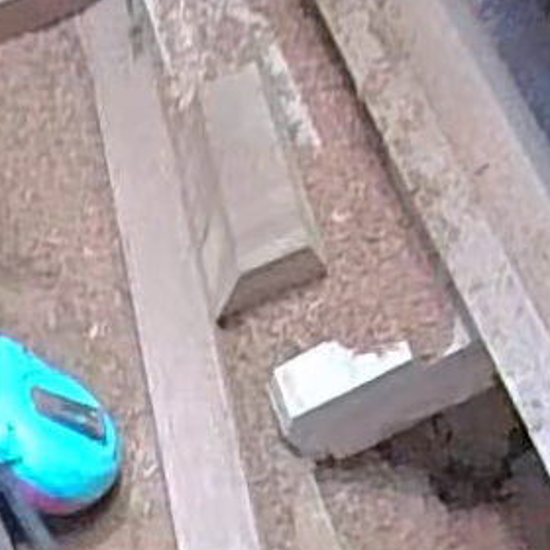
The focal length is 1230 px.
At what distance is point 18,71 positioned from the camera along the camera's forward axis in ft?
2.170

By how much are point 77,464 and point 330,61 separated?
0.244 metres

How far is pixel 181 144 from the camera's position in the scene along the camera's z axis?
626 mm

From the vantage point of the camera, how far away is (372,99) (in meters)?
0.566

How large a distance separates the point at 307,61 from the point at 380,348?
0.169m

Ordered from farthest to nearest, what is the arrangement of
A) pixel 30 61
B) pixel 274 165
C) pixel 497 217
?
1. pixel 30 61
2. pixel 274 165
3. pixel 497 217

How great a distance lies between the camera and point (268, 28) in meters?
0.644

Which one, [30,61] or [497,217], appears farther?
[30,61]

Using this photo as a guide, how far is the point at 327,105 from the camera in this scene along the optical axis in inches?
23.81

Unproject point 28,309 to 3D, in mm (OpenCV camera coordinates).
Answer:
(-116, 16, 586)

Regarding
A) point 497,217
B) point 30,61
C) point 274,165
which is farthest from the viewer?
point 30,61

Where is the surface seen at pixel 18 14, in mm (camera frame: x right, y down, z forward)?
(-135, -137, 666)

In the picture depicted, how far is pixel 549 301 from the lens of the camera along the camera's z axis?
49.6 cm

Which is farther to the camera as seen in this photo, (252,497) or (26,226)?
(26,226)

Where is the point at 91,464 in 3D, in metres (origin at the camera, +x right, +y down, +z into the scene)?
(-0.074, 0.077, 0.499)

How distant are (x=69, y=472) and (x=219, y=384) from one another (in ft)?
0.290

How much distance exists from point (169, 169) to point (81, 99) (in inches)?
2.71

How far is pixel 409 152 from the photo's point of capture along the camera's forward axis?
0.546 m

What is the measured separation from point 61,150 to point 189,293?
109mm

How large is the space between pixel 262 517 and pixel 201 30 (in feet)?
0.893

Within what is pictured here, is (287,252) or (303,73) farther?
(303,73)

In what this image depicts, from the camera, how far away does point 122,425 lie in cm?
54.7

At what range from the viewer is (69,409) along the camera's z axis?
1.668 feet
